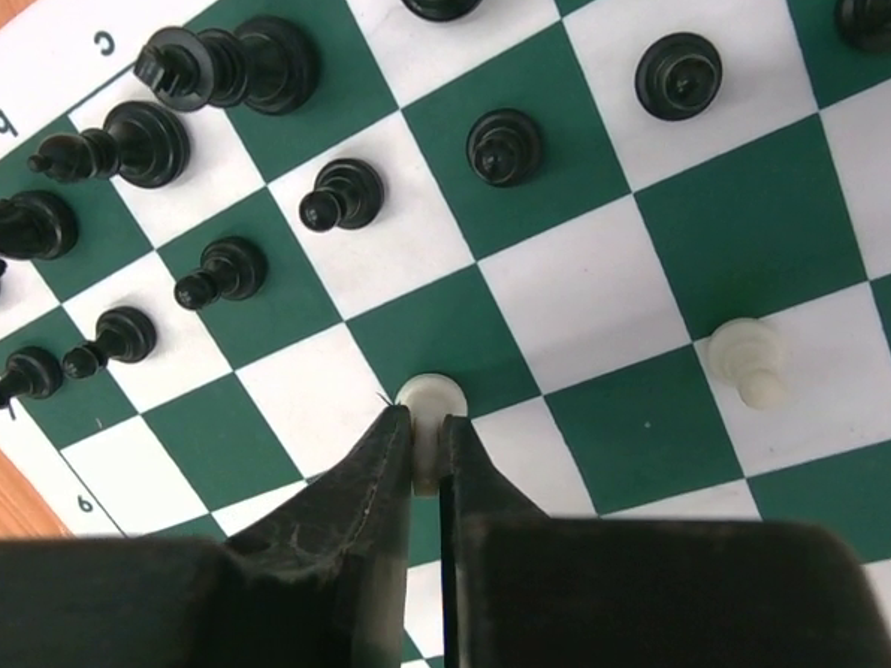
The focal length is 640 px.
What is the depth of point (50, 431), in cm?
19.6
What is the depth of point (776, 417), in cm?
14.8
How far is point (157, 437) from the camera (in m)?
0.189
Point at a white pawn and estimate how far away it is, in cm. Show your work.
Pixel: (742, 347)
Endpoints: (718, 329), (787, 392)
Size in pixels = sqrt((787 - 718)^2 + (392 - 329)^2) = 93 px
True size: about 1.9 cm
Distance from the camera = focal length * true size / size in pixels = 640 * 1.9 / 93 = 13.1 cm
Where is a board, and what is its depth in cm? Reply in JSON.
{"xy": [857, 209], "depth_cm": 12.7}
